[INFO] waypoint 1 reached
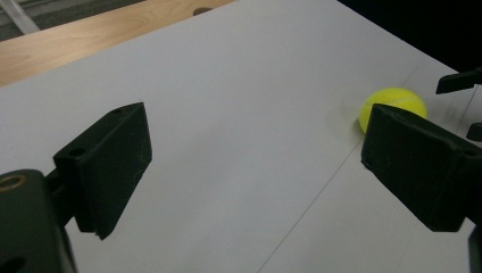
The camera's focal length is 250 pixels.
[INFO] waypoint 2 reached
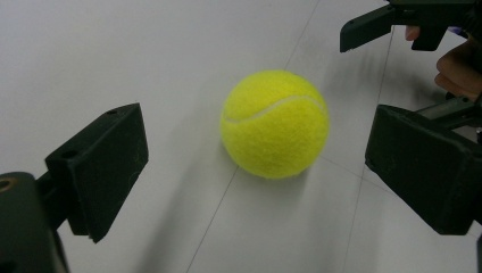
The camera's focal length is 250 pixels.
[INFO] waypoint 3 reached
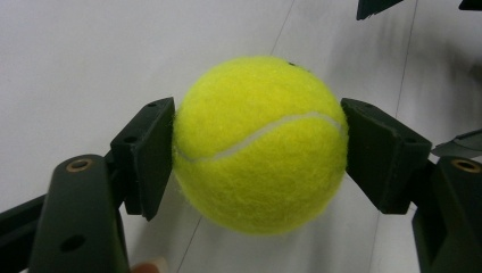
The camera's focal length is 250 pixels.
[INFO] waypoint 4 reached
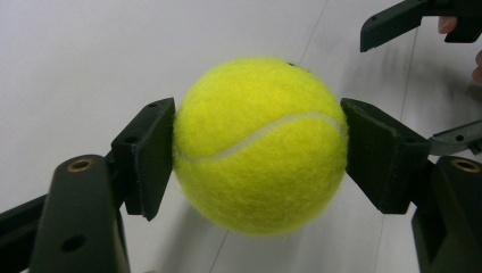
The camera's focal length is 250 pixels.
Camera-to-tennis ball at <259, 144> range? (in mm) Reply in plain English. The camera is separated from the tennis ball at <259, 144> by 60 mm.
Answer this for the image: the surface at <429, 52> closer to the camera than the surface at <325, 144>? No
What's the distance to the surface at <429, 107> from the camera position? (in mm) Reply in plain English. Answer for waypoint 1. The range from the camera to the surface at <429, 107> is 366 mm.
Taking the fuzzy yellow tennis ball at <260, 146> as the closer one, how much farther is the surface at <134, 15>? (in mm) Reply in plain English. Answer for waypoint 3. Taking the fuzzy yellow tennis ball at <260, 146> as the reference, the surface at <134, 15> is farther away by 78 mm.
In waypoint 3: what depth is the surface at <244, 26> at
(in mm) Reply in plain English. From the lens, the surface at <244, 26> is about 155 mm away.
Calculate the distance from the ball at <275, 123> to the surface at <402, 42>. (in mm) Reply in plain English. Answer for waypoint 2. The distance from the ball at <275, 123> to the surface at <402, 42> is 256 mm.
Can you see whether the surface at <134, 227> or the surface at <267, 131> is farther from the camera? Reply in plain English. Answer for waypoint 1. Between the surface at <134, 227> and the surface at <267, 131>, the object deeper in the scene is the surface at <267, 131>.
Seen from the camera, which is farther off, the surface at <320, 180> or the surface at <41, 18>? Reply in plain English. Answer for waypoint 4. In terms of distance to the camera, between the surface at <320, 180> and the surface at <41, 18> the larger belongs to the surface at <41, 18>.
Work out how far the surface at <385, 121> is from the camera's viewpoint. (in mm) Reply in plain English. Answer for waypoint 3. The surface at <385, 121> sits 79 mm from the camera.
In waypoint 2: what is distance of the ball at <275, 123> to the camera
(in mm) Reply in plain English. The distance from the camera to the ball at <275, 123> comes out to 125 mm.
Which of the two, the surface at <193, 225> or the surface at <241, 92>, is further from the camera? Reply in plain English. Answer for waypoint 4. Comparing the surface at <193, 225> with the surface at <241, 92>, the object at greater depth is the surface at <193, 225>.
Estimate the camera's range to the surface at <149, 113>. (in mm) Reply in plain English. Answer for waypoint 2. The surface at <149, 113> is at a depth of 175 mm.
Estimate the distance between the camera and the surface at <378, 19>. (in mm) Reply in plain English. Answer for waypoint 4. In camera coordinates, the surface at <378, 19> has a depth of 163 mm.
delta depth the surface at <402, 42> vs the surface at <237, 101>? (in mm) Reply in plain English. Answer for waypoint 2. Relative to the surface at <237, 101>, the surface at <402, 42> is further back by 150 mm.
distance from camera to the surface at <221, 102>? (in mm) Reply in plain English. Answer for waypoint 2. The distance between the lens and the surface at <221, 102> is 192 mm.
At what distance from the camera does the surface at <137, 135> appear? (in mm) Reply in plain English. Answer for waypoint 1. The depth at the surface at <137, 135> is 88 mm.
